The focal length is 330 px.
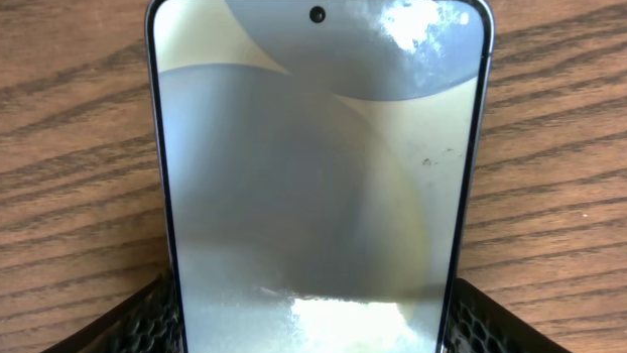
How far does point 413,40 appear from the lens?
0.069m

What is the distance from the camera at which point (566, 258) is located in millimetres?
94

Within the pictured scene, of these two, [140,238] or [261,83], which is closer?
[261,83]

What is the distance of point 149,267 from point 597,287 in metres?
0.134

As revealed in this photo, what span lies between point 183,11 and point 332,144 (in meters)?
0.042

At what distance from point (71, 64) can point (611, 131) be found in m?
0.139

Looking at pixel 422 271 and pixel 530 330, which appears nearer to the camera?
pixel 530 330

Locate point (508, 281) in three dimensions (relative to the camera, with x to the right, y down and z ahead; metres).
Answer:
(0.058, 0.031, 0.096)

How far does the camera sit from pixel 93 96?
0.083 metres

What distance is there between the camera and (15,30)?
7.9cm

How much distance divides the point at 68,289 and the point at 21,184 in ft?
0.112

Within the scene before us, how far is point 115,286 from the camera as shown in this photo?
0.098 metres

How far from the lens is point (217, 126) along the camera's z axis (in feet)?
0.248

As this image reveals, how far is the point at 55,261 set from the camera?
0.096 m

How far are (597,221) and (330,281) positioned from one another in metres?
0.077

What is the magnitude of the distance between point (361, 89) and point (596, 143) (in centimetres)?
6.6

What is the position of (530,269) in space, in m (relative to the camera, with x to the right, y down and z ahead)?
(0.064, 0.028, 0.095)

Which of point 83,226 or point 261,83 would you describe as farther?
point 83,226

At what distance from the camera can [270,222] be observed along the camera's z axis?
3.23 inches

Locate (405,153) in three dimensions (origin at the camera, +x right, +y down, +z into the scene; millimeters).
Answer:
(22, -5, 77)

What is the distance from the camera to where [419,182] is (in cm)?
7.9
